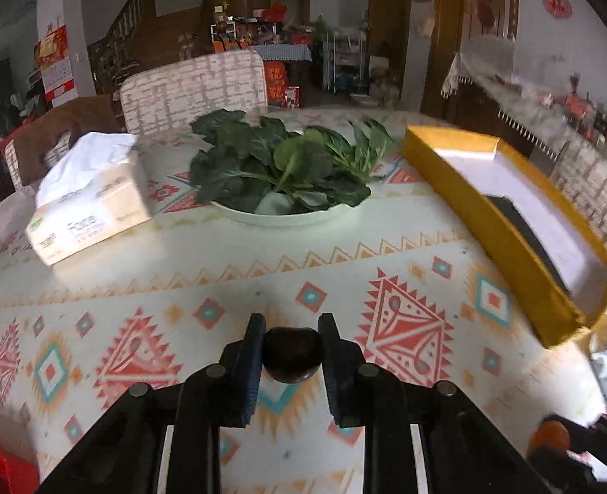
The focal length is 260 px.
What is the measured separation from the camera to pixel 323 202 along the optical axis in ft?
0.681

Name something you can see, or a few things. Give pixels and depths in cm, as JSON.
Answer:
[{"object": "yellow tray", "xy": [503, 231], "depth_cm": 17.8}, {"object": "dark round fruit", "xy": [292, 355], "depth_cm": 10.6}, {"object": "tissue box", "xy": [91, 205], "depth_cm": 17.6}]

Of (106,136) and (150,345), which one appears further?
(106,136)

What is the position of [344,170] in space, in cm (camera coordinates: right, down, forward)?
(3.4, -6.3, 20.6)

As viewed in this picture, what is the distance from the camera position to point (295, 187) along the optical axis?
0.675 feet

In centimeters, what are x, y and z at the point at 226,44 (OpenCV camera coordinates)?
(-65.6, -180.1, 170.1)

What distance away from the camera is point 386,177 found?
0.938 feet

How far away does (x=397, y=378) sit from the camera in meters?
0.074

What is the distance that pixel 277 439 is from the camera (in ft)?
0.363

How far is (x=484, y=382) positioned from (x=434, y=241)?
132 millimetres

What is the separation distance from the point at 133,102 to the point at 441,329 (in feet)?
2.595

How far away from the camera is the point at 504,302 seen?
16.9 cm

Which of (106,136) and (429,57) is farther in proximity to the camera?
(429,57)

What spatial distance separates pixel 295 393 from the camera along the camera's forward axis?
0.427 ft

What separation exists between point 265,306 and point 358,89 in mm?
3671

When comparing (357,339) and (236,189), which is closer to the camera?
(357,339)

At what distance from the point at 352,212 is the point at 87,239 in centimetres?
26.5

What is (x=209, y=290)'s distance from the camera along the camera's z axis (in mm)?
176
